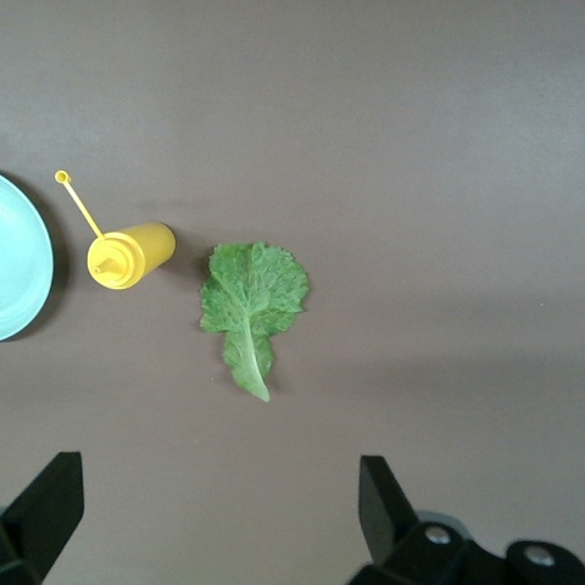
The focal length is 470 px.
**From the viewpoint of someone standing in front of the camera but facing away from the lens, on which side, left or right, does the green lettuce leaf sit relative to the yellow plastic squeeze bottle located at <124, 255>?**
right

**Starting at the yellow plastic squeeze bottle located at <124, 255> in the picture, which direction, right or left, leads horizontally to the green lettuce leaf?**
right

